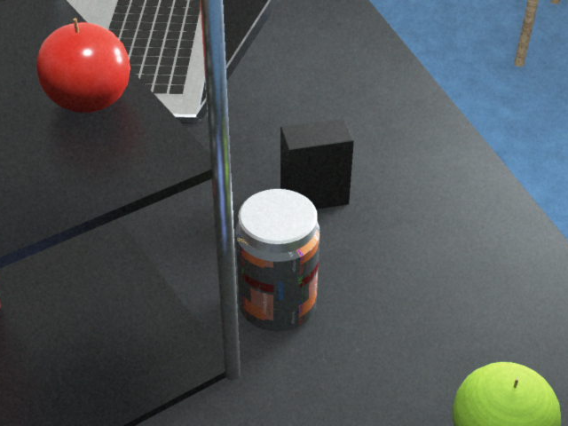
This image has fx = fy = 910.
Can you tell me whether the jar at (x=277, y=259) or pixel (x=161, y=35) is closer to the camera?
jar at (x=277, y=259)

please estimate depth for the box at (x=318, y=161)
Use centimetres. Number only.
89.1

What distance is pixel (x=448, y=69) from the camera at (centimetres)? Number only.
253.8

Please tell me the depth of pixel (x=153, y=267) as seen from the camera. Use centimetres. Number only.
86.6

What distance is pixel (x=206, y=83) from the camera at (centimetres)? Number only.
57.0

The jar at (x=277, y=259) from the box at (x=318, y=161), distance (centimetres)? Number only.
17.1

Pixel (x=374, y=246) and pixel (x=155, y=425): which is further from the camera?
pixel (x=374, y=246)

